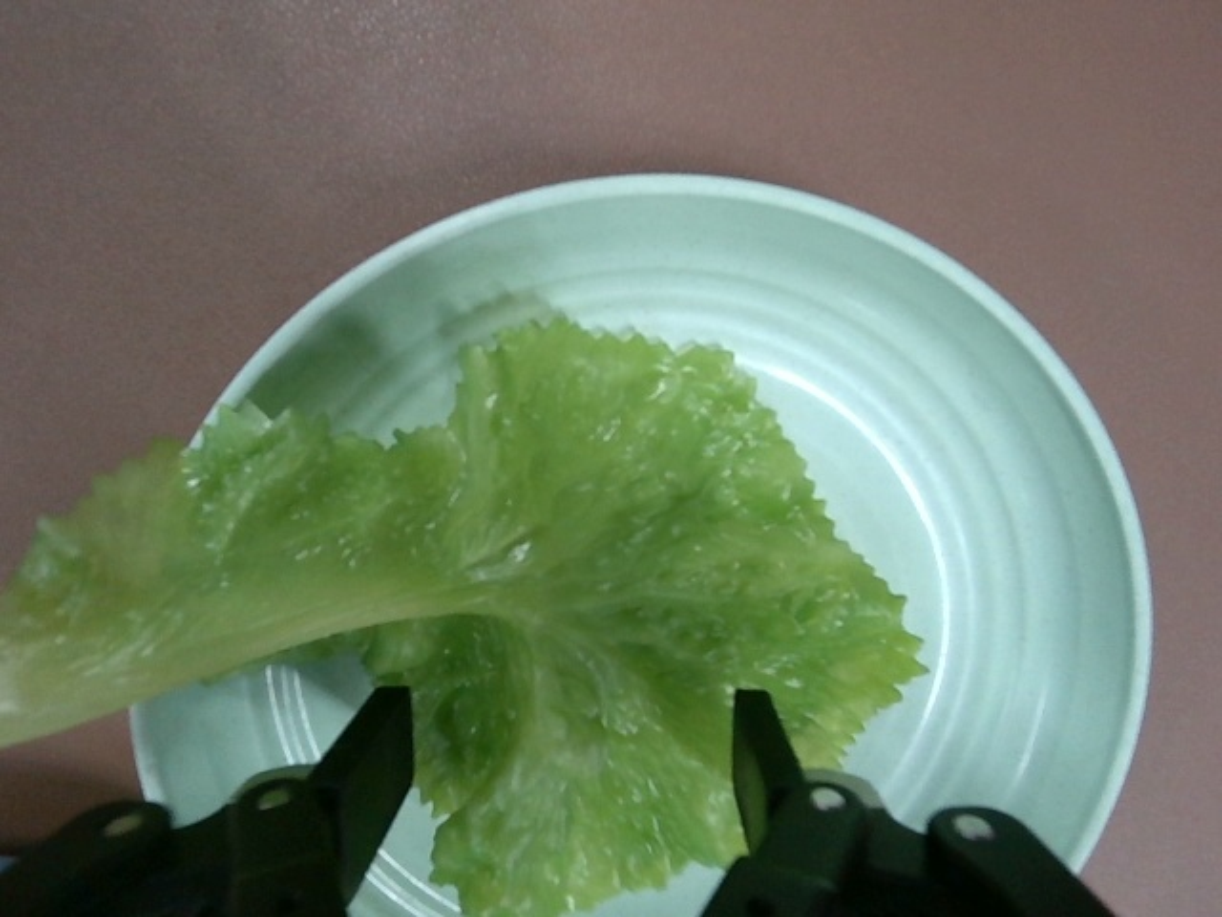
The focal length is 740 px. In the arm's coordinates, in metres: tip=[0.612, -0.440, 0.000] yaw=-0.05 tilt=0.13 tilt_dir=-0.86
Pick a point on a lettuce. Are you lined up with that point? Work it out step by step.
Lettuce: at (552, 574)
Where the gripper would land: (570, 746)
Gap right in the picture ≈ -0.002 m
Gap up in the picture ≈ 0.048 m
Picture right, in the arm's axes = (cos(yaw), sin(yaw)) = (cos(-0.05), sin(-0.05)) = (0.999, -0.050)
Picture up, in the arm's axes = (-sin(yaw), cos(yaw)) = (0.050, 0.999)
Move = gap right × picture right + gap up × picture up = -0.002 × (0.999, -0.050) + 0.048 × (0.050, 0.999) = (0.000, 0.048) m
Target = tip + move = (0.612, -0.440) + (0.000, 0.048) = (0.612, -0.392) m
Length of the move = √(0.000² + 0.048²) = 0.048 m
Lined up (within 0.02 m)? 0.048 ≥ 0.02, so no
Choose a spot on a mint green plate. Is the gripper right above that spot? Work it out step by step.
Mint green plate: at (974, 438)
Where the gripper would land: (570, 746)
Gap right in the picture ≈ 0.083 m
Gap up in the picture ≈ 0.068 m
Picture right, in the arm's axes = (cos(yaw), sin(yaw)) = (cos(-0.05), sin(-0.05)) = (0.999, -0.050)
Picture up, in the arm's axes = (-sin(yaw), cos(yaw)) = (0.050, 0.999)
Move = gap right × picture right + gap up × picture up = 0.083 × (0.999, -0.050) + 0.068 × (0.050, 0.999) = (0.086, 0.064) m
Target = tip + move = (0.612, -0.440) + (0.086, 0.064) = (0.698, -0.376) m
Length of the move = √(0.086² + 0.064²) = 0.107 m
Lined up (within 0.02 m)? 0.107 ≥ 0.02, so no
